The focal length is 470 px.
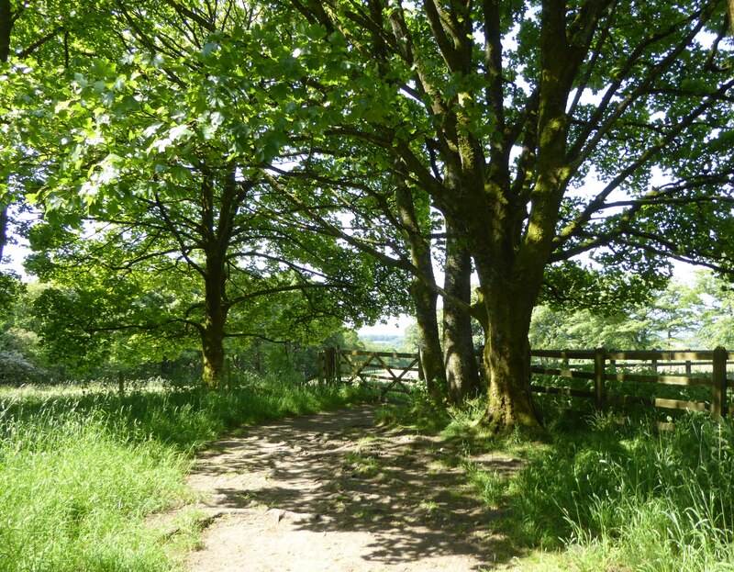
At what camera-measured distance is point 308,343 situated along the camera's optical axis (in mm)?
19250

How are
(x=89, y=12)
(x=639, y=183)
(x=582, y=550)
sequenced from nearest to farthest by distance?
(x=582, y=550)
(x=89, y=12)
(x=639, y=183)

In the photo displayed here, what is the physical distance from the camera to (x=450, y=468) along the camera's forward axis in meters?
6.52

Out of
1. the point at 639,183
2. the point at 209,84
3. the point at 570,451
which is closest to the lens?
the point at 209,84

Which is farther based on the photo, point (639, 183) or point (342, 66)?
point (639, 183)

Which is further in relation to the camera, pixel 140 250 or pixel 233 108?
pixel 140 250

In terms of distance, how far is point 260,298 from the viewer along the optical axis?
1919cm

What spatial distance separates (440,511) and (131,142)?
5.04 m

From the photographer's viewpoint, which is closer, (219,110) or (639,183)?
(219,110)

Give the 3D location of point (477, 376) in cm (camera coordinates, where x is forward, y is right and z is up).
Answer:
(966, 228, -188)

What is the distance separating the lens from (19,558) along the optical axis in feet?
10.5

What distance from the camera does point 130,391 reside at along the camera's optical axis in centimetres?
1095

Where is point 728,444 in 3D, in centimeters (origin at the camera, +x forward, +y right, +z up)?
(452, 350, -154)

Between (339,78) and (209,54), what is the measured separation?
149 centimetres

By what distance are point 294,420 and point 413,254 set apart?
484cm

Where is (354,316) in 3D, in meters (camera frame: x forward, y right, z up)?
(16.16, -0.43, -1.05)

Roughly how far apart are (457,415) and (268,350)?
32076 millimetres

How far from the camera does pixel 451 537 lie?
4.57 metres

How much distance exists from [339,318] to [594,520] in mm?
12862

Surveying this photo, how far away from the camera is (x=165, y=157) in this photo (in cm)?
500

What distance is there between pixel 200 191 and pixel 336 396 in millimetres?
7483

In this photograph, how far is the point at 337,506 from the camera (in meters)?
5.50

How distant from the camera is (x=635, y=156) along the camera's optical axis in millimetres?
11391
